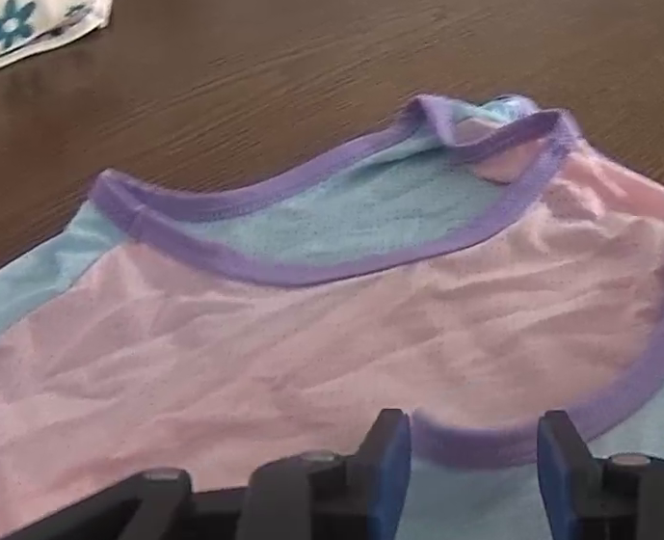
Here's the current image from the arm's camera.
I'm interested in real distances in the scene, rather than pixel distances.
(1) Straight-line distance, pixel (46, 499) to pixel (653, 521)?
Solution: 16.5 cm.
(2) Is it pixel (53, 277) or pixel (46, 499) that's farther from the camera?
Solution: Pixel (53, 277).
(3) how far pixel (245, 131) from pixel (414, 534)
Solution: 20.5 cm.
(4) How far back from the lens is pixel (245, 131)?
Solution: 32.0 cm.
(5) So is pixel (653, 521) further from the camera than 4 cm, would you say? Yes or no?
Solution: Yes.
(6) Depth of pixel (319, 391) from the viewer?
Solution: 21.2 cm.
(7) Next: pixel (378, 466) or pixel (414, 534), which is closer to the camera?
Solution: Pixel (378, 466).
